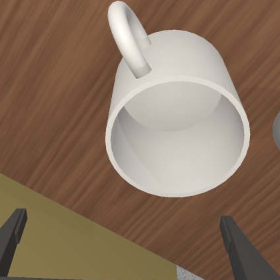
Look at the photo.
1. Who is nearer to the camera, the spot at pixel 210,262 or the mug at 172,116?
The mug at 172,116
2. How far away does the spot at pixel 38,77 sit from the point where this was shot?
29.1 centimeters
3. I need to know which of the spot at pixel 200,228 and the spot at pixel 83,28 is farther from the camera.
The spot at pixel 200,228
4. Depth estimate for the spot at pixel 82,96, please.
29.9 centimeters
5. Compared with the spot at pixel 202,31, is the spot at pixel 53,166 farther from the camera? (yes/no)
Yes
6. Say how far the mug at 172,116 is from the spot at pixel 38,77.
10.3 centimeters
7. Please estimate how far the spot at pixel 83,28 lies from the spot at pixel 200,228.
20.6 centimeters
